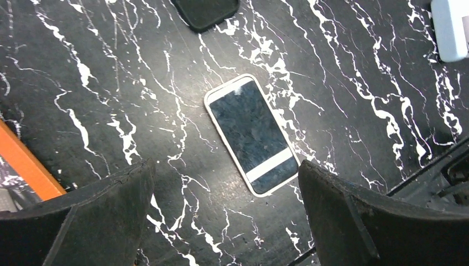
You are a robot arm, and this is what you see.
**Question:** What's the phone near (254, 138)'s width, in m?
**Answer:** I'd estimate 0.075 meters.

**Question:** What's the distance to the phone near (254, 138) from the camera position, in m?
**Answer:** Approximately 0.309 meters.

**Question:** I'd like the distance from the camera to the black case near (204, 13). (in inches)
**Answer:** It's 12.2 inches away.

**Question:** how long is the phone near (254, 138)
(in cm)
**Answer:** Roughly 15.2 centimeters at its longest.

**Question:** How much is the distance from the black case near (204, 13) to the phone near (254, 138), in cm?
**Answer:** 17.6 centimeters

